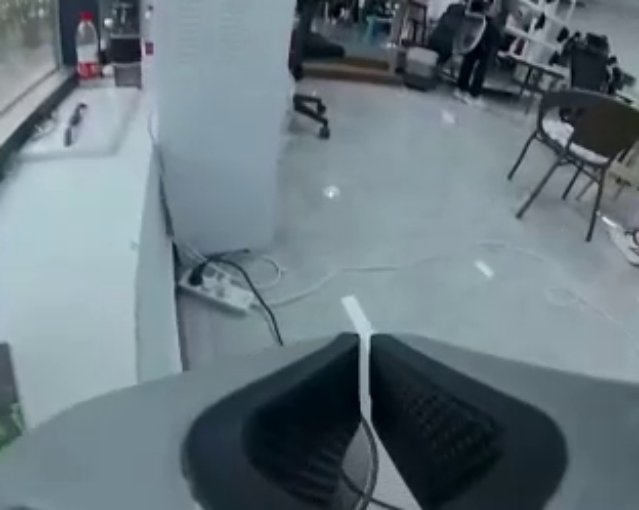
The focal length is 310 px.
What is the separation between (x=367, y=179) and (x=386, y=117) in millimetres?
1088

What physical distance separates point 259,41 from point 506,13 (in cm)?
418.8

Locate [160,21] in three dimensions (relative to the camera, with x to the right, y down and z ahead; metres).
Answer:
(-0.318, -0.419, 0.455)

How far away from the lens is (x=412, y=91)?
321.8 centimetres

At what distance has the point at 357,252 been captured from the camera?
106.8 centimetres

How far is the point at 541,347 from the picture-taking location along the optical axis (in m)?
0.834

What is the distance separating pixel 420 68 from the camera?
3.346m

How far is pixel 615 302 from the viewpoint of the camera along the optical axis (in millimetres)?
982

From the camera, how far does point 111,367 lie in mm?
298

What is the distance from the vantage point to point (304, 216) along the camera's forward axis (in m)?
1.170

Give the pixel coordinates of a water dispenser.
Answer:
(220,35)

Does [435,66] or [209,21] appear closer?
[209,21]

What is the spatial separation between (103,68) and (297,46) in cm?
88.7

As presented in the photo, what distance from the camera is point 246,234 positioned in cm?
93.8

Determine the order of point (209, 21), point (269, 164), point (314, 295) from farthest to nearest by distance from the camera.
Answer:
point (314, 295)
point (269, 164)
point (209, 21)

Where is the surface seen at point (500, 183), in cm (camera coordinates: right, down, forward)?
(111.2, -41.3, 166.1)

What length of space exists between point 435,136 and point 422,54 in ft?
6.667

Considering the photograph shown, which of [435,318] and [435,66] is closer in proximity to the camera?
[435,318]
